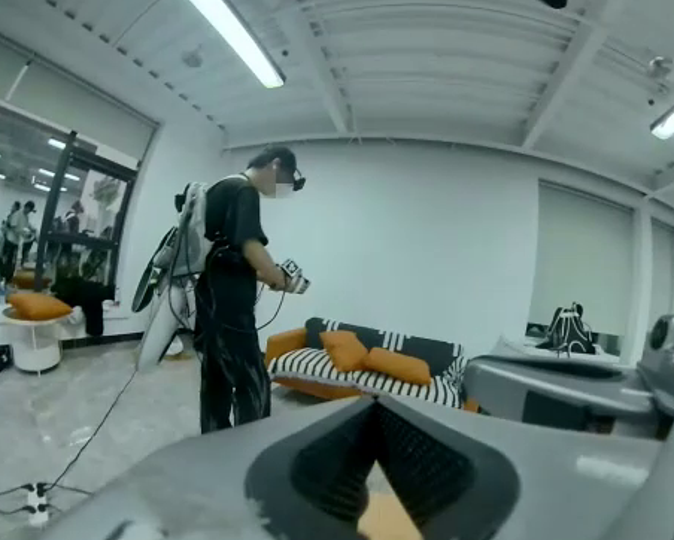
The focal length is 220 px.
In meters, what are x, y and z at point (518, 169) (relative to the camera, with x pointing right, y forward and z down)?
(1.751, 1.710, -1.034)

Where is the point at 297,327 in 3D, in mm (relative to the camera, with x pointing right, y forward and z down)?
(-426, 2353, 607)

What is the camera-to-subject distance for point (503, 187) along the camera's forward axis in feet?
5.77

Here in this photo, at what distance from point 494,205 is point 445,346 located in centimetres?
141.3

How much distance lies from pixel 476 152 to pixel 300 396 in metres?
2.82

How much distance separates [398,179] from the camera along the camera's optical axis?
2.12 meters

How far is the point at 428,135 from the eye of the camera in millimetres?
1900

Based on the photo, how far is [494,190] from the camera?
1.79 meters

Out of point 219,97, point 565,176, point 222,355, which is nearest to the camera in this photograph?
point 222,355

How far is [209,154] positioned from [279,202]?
1.33 m

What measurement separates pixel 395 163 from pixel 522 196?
1.30 m

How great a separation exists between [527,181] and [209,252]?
2.62 meters

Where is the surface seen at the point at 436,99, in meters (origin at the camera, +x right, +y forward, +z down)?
(0.825, 1.610, -1.531)

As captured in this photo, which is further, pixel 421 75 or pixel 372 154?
pixel 372 154

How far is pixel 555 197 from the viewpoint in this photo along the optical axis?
1630 millimetres

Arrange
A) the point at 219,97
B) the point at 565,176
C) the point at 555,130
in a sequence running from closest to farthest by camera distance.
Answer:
the point at 555,130, the point at 565,176, the point at 219,97

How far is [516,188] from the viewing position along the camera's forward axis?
5.610ft

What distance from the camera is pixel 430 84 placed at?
1472mm

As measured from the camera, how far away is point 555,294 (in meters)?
1.58

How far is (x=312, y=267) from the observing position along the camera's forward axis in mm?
2351

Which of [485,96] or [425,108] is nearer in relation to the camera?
[485,96]

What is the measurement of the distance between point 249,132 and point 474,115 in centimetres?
266.1

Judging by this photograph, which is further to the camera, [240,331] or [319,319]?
[319,319]
